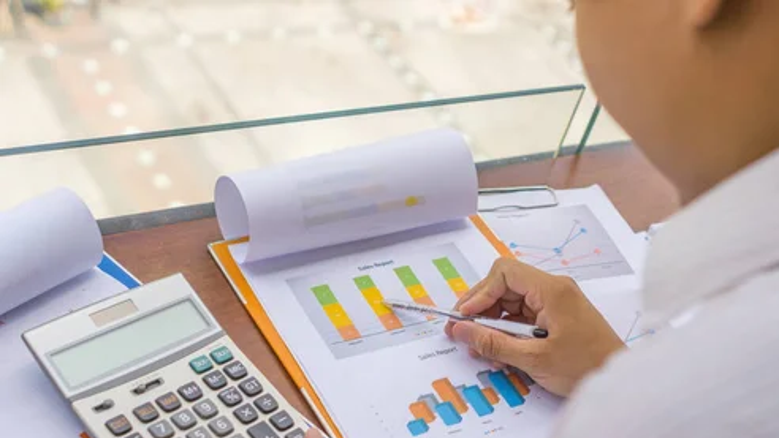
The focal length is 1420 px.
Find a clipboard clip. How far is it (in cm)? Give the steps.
Location: (505, 190)
Edges: (480, 198), (556, 196)
Size in the image = √((556 - 480)² + (198 - 196)²) = 76 px
Actual size ≈ 6.8 cm
Depth = focal length × actual size / size in the image = 1420 × 6.8 / 76 = 127.1 cm
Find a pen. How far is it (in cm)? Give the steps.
Location: (478, 320)
Edges: (383, 301), (547, 334)
Size in the image = √((547 - 383)² + (334 - 301)²) = 167 px
Actual size ≈ 12.7 cm
Depth = focal length × actual size / size in the image = 1420 × 12.7 / 167 = 108.0 cm
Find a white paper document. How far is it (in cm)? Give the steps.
Location: (347, 193)
Edges: (220, 222), (474, 168)
Size in the image = √((474 - 220)² + (222 - 168)²) = 260 px
Actual size ≈ 20.6 cm
Depth = focal length × actual size / size in the image = 1420 × 20.6 / 260 = 112.5 cm
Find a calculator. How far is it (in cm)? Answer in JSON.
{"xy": [165, 381], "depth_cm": 97.3}
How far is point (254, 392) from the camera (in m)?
0.98
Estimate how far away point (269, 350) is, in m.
1.05
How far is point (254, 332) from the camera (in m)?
1.06
